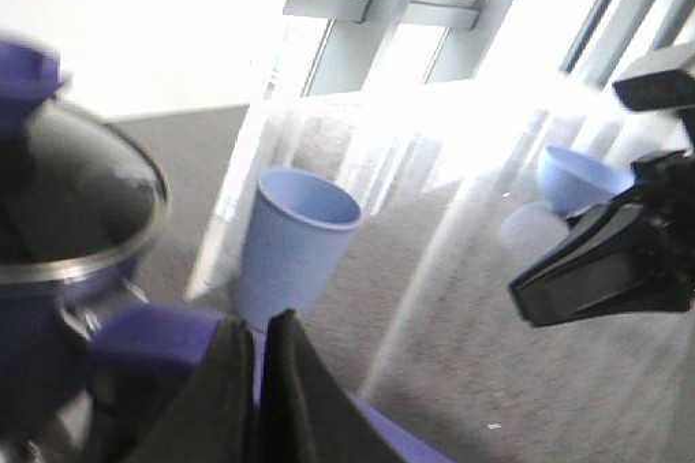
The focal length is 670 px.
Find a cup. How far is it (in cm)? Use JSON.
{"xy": [305, 221], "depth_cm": 44.8}
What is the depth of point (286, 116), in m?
0.927
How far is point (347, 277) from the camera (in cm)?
60.9
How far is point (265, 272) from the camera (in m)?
0.484
